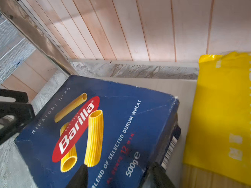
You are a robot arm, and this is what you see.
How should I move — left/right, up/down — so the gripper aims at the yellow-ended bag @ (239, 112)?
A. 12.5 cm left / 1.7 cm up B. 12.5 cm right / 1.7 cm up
B
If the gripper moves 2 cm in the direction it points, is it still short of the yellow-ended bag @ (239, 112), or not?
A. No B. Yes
B
